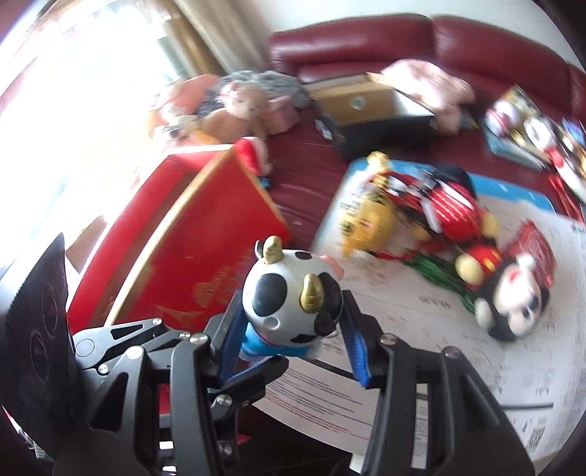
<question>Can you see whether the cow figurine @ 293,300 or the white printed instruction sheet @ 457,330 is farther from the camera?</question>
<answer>the white printed instruction sheet</answer>
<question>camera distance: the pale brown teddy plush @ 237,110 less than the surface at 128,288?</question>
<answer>no</answer>
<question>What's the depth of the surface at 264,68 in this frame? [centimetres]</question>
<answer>120.7 centimetres</answer>
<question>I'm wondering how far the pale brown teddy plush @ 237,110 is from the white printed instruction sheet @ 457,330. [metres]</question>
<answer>0.874 metres</answer>
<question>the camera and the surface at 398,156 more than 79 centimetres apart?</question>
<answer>no</answer>
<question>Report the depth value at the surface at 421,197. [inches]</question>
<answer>12.0 inches</answer>
